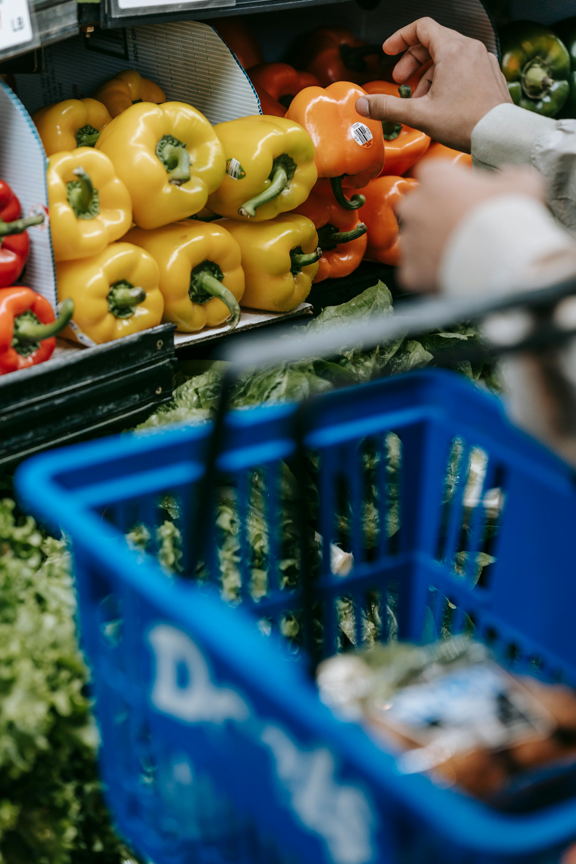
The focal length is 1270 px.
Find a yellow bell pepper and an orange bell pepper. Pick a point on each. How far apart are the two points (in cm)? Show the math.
Yellow bell pepper: pixel (163, 161), depth ≈ 84.2 cm
Orange bell pepper: pixel (340, 137), depth ≈ 94.2 cm
Offset across the image ≈ 12.7 cm
Depth offset = 94.2 − 84.2 = 10.0 cm
Straight-line distance = √(offset across the image² + depth offset²) = √(12.7² + 10.0²) = 16.2 cm
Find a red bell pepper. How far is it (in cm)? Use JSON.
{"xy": [334, 232], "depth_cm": 98.3}
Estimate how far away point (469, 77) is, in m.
0.770
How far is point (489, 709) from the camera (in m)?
0.502
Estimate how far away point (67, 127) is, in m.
0.846
